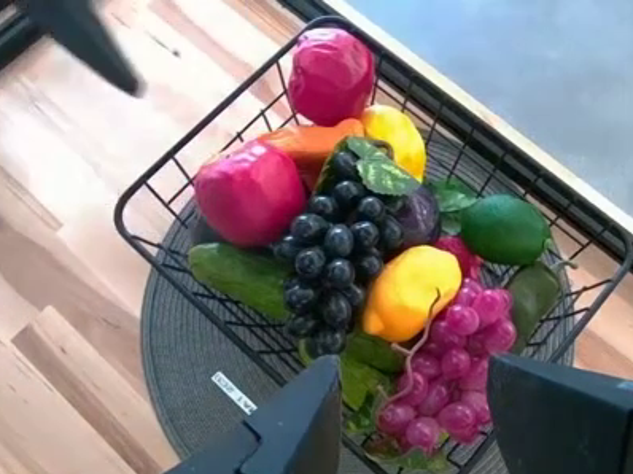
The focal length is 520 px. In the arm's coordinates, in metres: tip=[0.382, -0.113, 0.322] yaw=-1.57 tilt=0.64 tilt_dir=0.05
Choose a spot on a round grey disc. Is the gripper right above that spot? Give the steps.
Round grey disc: pixel (190, 404)
Where the gripper would land: (399, 413)
Gap right in the picture ≈ -0.170 m
Gap up in the picture ≈ 0.011 m
Picture right, in the arm's axes = (cos(yaw), sin(yaw)) = (cos(-1.57), sin(-1.57)) = (0.001, -1.000)
Picture up, in the arm's axes = (-sin(yaw), cos(yaw)) = (1.000, 0.001)
Move = gap right × picture right + gap up × picture up = -0.170 × (0.001, -1.000) + 0.011 × (1.000, 0.001) = (0.011, 0.170) m
Goal = tip + move = (0.382, -0.113) + (0.011, 0.170) = (0.393, 0.057) m
Length of the move = √(0.011² + 0.170²) = 0.170 m
Lined up (within 0.02 m)? 0.170 ≥ 0.02, so no
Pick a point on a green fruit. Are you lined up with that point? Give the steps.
Green fruit: pixel (506, 231)
Where the gripper would land: (399, 413)
Gap right in the picture ≈ 0.075 m
Gap up in the picture ≈ 0.123 m
Picture right, in the arm's axes = (cos(yaw), sin(yaw)) = (cos(-1.57), sin(-1.57)) = (0.001, -1.000)
Picture up, in the arm's axes = (-sin(yaw), cos(yaw)) = (1.000, 0.001)
Move = gap right × picture right + gap up × picture up = 0.075 × (0.001, -1.000) + 0.123 × (1.000, 0.001) = (0.123, -0.075) m
Goal = tip + move = (0.382, -0.113) + (0.123, -0.075) = (0.505, -0.188) m
Length of the move = √(0.123² + (-0.075)²) = 0.144 m
Lined up (within 0.02 m)? 0.144 ≥ 0.02, so no
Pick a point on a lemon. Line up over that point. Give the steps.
Lemon: pixel (406, 287)
Where the gripper would land: (399, 413)
Gap right in the picture ≈ 0.005 m
Gap up in the picture ≈ 0.073 m
Picture right, in the arm's axes = (cos(yaw), sin(yaw)) = (cos(-1.57), sin(-1.57)) = (0.001, -1.000)
Picture up, in the arm's axes = (-sin(yaw), cos(yaw)) = (1.000, 0.001)
Move = gap right × picture right + gap up × picture up = 0.005 × (0.001, -1.000) + 0.073 × (1.000, 0.001) = (0.073, -0.005) m
Goal = tip + move = (0.382, -0.113) + (0.073, -0.005) = (0.455, -0.118) m
Length of the move = √(0.073² + (-0.005)²) = 0.073 m
Lined up to begin with (within 0.02 m)? 0.073 ≥ 0.02, so no
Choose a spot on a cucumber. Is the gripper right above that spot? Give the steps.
Cucumber: pixel (240, 274)
Where the gripper would land: (399, 413)
Gap right in the picture ≈ -0.102 m
Gap up in the picture ≈ 0.089 m
Picture right, in the arm's axes = (cos(yaw), sin(yaw)) = (cos(-1.57), sin(-1.57)) = (0.001, -1.000)
Picture up, in the arm's axes = (-sin(yaw), cos(yaw)) = (1.000, 0.001)
Move = gap right × picture right + gap up × picture up = -0.102 × (0.001, -1.000) + 0.089 × (1.000, 0.001) = (0.089, 0.102) m
Goal = tip + move = (0.382, -0.113) + (0.089, 0.102) = (0.471, -0.011) m
Length of the move = √(0.089² + 0.102²) = 0.135 m
Lined up (within 0.02 m)? 0.135 ≥ 0.02, so no
